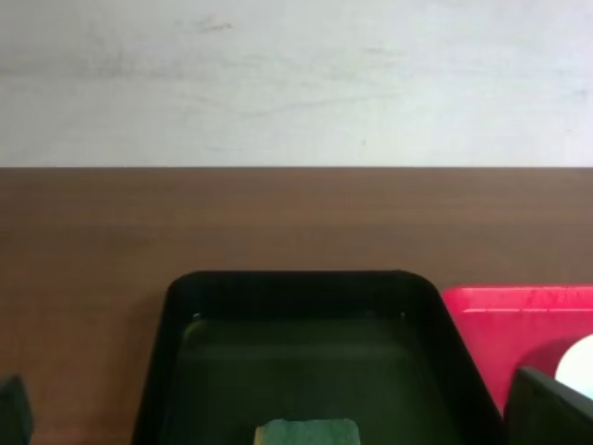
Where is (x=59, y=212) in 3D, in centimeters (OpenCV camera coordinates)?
(-25.7, -1.1, 51.1)

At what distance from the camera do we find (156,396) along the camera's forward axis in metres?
0.273

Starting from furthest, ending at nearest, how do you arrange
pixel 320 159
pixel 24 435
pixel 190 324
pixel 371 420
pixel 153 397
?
pixel 320 159 > pixel 190 324 > pixel 371 420 > pixel 153 397 > pixel 24 435

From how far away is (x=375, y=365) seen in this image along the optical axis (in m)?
0.334

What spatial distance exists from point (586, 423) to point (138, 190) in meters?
0.543

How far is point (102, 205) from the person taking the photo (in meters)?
0.529

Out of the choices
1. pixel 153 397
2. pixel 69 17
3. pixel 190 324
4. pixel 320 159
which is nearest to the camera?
pixel 153 397

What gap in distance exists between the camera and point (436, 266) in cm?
45.0

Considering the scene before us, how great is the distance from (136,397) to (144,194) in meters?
0.300

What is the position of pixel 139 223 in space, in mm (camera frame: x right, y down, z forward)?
(-163, 1, 496)

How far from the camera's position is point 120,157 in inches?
24.33

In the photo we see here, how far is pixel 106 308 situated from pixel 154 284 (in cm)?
4.5

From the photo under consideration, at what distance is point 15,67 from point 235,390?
0.484m

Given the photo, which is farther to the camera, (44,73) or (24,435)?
(44,73)

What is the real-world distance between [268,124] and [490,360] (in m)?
0.388

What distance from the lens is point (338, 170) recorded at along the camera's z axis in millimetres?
636

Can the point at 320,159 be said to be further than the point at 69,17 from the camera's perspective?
Yes

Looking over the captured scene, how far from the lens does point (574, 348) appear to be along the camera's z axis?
0.328m

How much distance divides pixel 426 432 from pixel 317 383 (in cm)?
7.2

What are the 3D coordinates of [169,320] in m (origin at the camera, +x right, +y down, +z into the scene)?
(-0.085, 0.065, 0.319)

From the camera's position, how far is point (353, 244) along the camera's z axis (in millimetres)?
478

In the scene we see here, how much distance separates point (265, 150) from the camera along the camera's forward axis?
0.628 meters

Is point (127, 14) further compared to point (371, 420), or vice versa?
point (127, 14)
